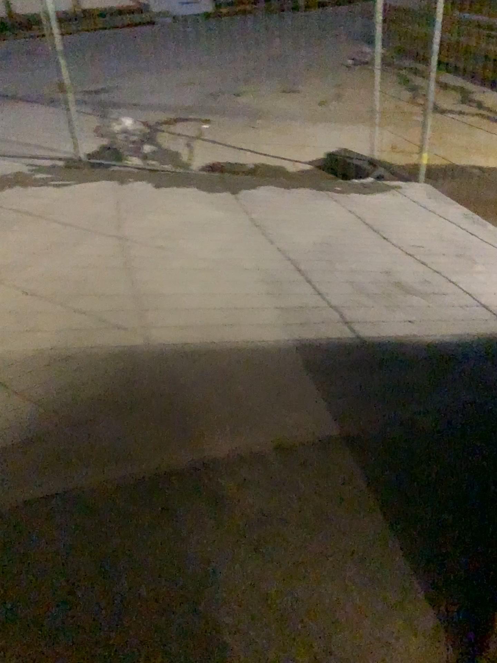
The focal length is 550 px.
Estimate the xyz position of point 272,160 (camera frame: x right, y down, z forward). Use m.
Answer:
(0.21, -1.40, 4.71)

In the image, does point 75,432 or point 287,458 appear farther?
point 75,432

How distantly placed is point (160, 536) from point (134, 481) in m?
0.25

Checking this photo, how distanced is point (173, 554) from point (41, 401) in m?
1.01

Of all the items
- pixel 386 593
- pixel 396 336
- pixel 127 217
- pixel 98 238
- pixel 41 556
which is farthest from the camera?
pixel 127 217

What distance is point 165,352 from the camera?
251cm

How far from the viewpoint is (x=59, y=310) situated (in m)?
3.00

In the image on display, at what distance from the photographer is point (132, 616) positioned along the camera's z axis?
1.41 meters

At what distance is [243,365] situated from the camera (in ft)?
7.73

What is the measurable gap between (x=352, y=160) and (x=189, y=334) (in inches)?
96.6

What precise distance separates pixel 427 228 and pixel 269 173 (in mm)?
1721

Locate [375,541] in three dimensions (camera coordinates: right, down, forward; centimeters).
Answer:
(36, 61, 154)

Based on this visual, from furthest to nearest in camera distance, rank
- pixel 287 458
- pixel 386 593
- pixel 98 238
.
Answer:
1. pixel 98 238
2. pixel 287 458
3. pixel 386 593

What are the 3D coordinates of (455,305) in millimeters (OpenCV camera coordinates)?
(983, -88, 2592)

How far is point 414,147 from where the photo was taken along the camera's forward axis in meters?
4.02

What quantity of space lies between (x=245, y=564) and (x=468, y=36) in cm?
337

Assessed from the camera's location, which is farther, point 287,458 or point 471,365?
point 471,365

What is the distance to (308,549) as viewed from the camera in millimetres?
1532

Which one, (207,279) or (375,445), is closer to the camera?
(375,445)

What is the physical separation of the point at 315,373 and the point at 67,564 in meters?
1.15

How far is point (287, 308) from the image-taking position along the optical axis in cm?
275

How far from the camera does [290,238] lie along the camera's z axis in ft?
11.7

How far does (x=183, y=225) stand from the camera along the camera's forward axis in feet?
13.1
